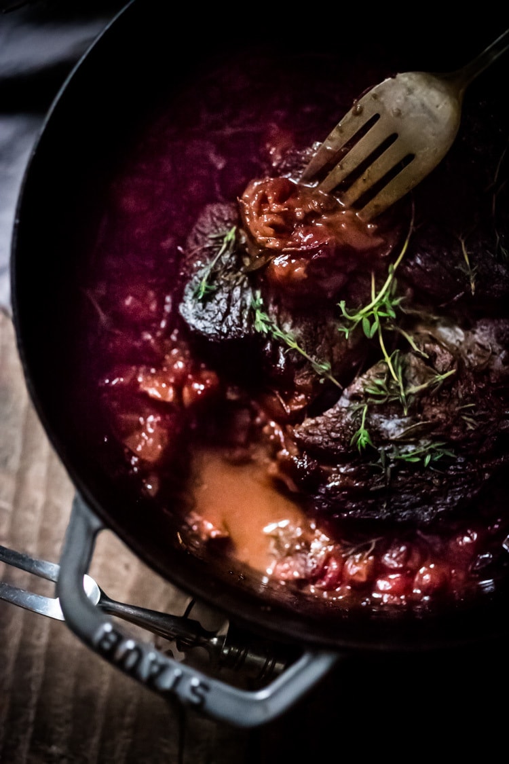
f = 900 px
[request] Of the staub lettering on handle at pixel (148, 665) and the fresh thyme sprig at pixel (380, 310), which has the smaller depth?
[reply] staub lettering on handle
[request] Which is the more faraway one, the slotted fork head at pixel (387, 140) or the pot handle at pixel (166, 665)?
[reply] slotted fork head
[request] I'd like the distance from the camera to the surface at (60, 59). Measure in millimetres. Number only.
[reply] 402
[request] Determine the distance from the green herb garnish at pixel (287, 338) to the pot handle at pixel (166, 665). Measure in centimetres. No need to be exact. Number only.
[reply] 14
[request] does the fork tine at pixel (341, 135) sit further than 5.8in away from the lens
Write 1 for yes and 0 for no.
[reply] 1
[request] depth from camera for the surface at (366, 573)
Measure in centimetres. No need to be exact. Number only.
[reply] 37
